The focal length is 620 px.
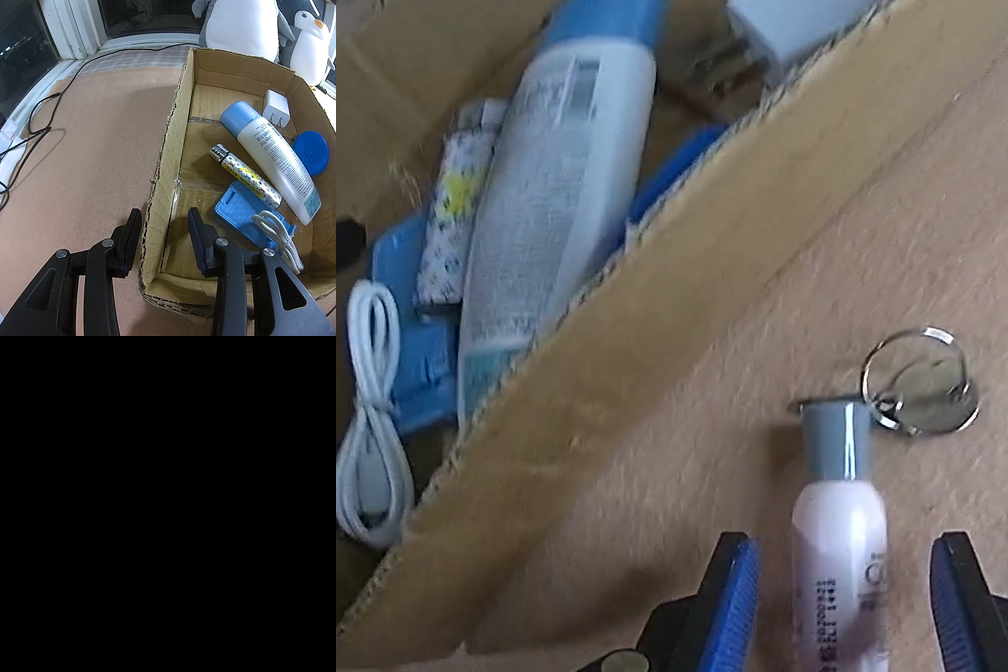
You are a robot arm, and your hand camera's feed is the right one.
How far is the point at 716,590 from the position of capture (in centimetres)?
9.6

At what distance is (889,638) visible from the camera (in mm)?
121

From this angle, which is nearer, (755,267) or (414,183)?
(755,267)

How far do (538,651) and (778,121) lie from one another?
0.463 ft

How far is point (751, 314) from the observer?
0.158 metres

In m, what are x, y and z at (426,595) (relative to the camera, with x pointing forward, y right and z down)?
(0.118, -0.055, 0.052)

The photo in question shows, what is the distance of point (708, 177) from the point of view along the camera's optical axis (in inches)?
3.84

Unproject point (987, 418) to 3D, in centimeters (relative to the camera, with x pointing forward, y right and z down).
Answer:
(12.8, 7.2, 1.9)

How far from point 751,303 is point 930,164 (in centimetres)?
6.2

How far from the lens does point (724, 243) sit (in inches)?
4.64

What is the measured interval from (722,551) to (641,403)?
0.151 feet

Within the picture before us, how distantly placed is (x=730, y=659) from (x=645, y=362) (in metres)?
0.063

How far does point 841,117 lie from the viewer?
11.5 centimetres

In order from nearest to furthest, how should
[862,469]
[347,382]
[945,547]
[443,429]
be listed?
1. [945,547]
2. [862,469]
3. [443,429]
4. [347,382]

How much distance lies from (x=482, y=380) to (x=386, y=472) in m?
0.046

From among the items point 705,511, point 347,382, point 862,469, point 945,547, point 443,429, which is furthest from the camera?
point 347,382

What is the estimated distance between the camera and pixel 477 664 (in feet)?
0.515

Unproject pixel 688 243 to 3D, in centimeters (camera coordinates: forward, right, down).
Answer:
(10.8, 0.2, -1.6)

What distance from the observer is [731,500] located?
14.5cm

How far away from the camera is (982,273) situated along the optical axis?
5.50 inches

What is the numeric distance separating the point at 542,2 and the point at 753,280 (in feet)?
0.540

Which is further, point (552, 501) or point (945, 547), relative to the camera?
point (552, 501)

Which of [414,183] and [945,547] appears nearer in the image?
[945,547]
